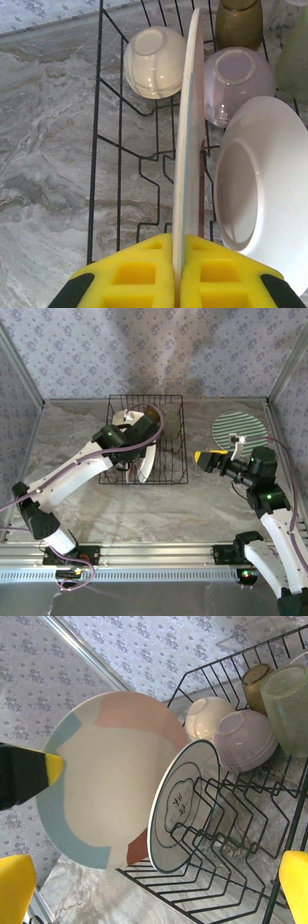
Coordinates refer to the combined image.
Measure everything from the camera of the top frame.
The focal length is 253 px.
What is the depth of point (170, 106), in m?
0.397
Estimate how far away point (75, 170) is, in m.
0.421
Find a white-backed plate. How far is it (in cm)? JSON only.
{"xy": [273, 186], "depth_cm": 19.2}
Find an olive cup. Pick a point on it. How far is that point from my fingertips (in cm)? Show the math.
Where the fingertips would meet: at (177, 249), depth ≈ 9.3 cm
Olive cup: at (238, 22), depth ≈ 33.5 cm
Ahead = object depth − fingertip depth = 33.5 − 9.3 = 24.2 cm
Right of the fingertips ≈ 8.6 cm
Down from the fingertips ≈ -21.1 cm
Straight-line distance = √(ahead² + right² + down²) = √(24.2² + 8.6² + (-21.1)²) = 33.2 cm
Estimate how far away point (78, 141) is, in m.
0.437
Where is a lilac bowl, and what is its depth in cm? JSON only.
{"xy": [238, 80], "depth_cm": 30.5}
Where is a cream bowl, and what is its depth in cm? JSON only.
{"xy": [155, 61], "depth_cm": 35.1}
